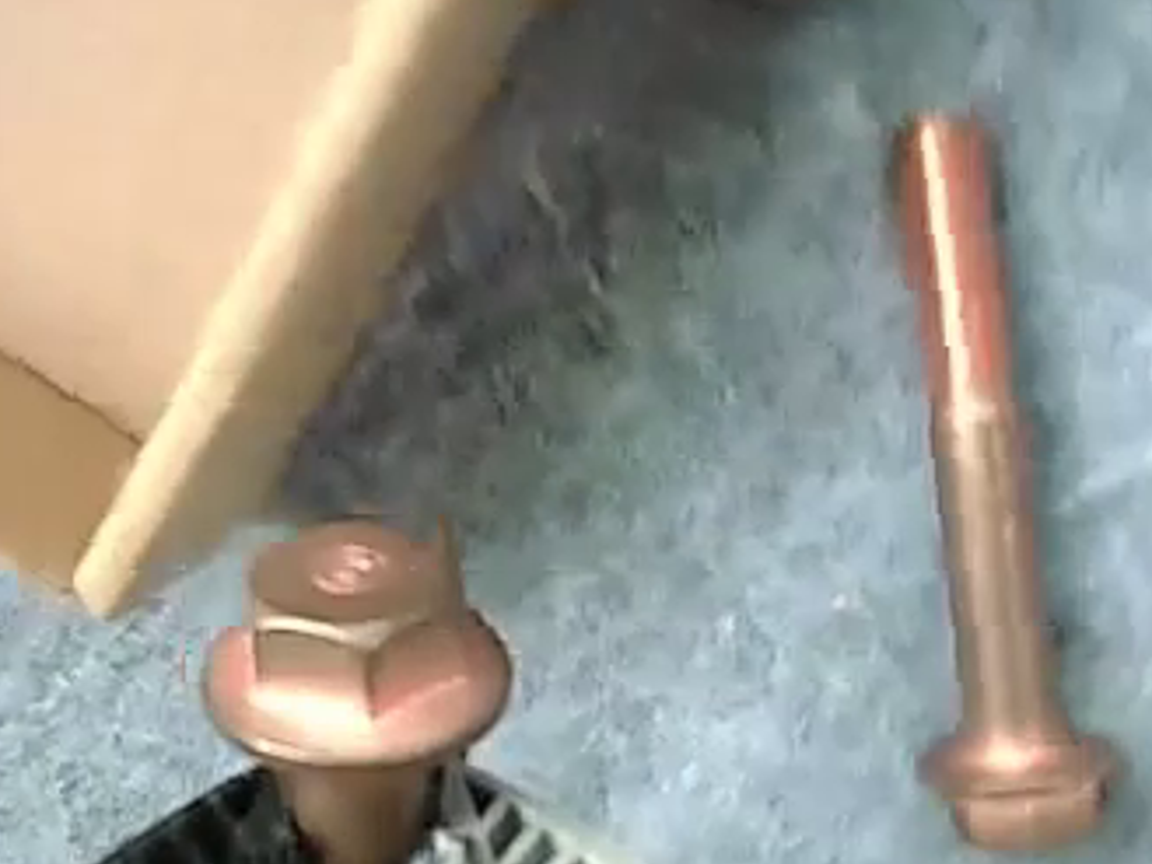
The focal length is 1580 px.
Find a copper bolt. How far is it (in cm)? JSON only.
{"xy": [1020, 778], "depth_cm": 16.3}
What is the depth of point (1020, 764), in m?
0.16
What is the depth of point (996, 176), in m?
0.16
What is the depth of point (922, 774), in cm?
17.3
